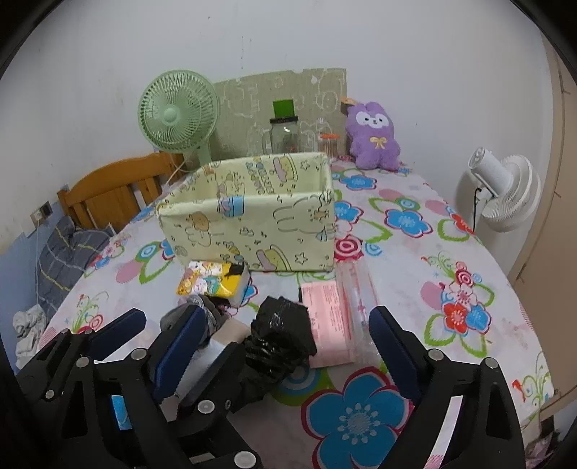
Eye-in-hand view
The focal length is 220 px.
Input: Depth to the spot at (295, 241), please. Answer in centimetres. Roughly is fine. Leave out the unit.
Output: 22
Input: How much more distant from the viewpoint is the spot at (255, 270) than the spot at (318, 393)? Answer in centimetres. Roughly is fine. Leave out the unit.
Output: 11
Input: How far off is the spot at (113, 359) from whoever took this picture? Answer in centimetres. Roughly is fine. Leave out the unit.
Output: 17
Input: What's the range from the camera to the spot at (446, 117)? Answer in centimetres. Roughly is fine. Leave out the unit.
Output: 50
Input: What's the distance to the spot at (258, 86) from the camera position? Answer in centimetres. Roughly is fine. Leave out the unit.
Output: 53
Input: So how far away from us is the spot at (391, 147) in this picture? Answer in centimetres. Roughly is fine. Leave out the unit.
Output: 48
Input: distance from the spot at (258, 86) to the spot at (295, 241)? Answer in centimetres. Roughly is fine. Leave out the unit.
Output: 57
